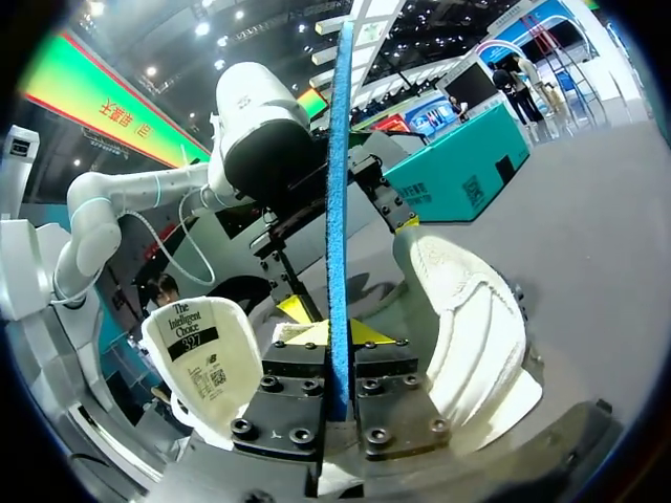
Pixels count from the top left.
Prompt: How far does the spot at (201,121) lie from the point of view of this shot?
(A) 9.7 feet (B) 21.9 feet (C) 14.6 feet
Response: C

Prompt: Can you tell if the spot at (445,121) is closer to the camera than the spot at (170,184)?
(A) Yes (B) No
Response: B

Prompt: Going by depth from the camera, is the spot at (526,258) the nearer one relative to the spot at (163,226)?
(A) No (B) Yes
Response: B

